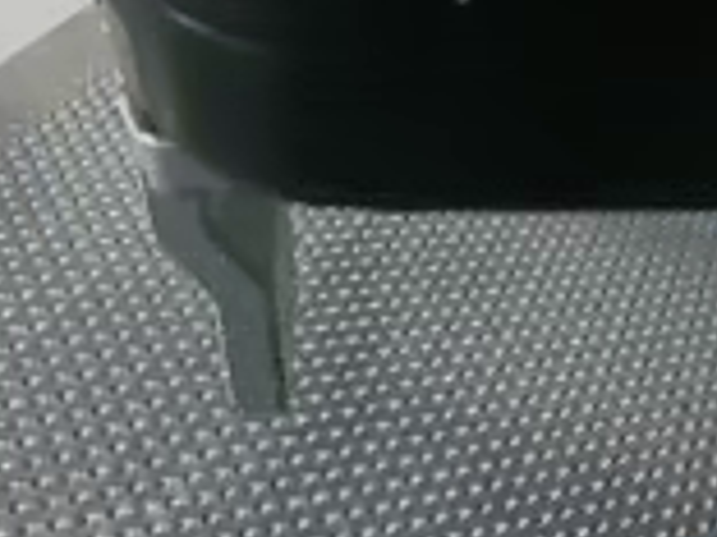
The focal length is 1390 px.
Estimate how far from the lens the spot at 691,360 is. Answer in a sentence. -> The photo places the spot at 691,360 at a depth of 34.0 inches.
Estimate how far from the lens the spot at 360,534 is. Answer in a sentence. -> The photo places the spot at 360,534 at a depth of 27.0 inches.
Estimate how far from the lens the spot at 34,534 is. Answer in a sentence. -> The photo places the spot at 34,534 at a depth of 25.4 inches.
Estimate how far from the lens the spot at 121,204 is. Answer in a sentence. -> The photo places the spot at 121,204 at a depth of 34.3 inches.
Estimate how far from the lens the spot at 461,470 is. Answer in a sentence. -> The photo places the spot at 461,470 at a depth of 29.0 inches.
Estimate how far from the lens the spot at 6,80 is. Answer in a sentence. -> The photo places the spot at 6,80 at a depth of 37.8 inches.
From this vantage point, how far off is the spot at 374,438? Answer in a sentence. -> Looking through the camera, the spot at 374,438 is about 29.3 inches away.
